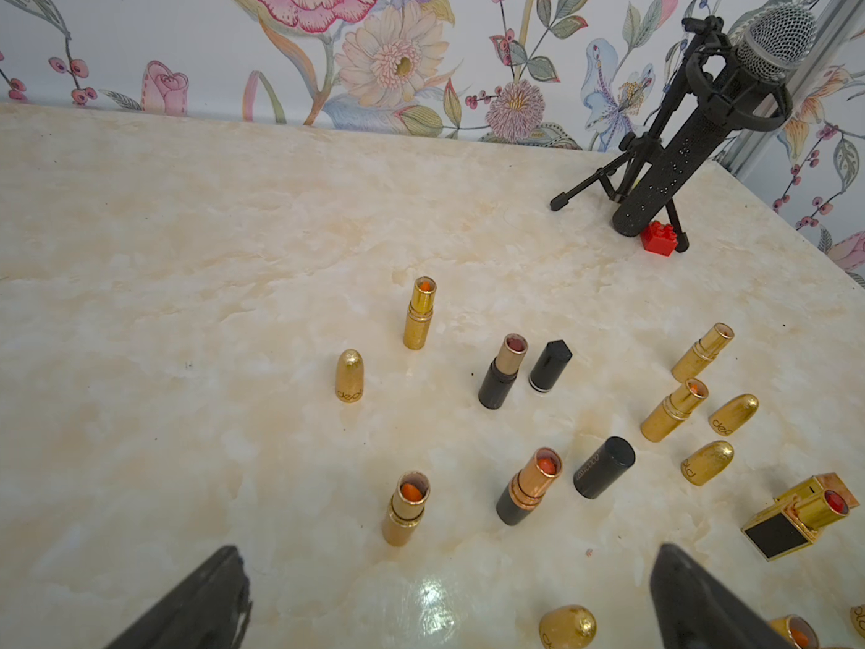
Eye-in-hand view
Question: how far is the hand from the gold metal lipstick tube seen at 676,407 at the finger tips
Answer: roughly 26.2cm

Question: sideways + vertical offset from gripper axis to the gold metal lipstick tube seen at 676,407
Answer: right 16.3cm, then down 9.2cm

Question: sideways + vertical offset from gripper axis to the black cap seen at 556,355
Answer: right 7.9cm, then down 6.4cm

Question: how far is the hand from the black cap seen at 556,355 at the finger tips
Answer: roughly 22.9cm

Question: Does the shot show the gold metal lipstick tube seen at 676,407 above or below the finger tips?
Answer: above

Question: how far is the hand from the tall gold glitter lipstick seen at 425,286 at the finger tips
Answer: roughly 22.0cm

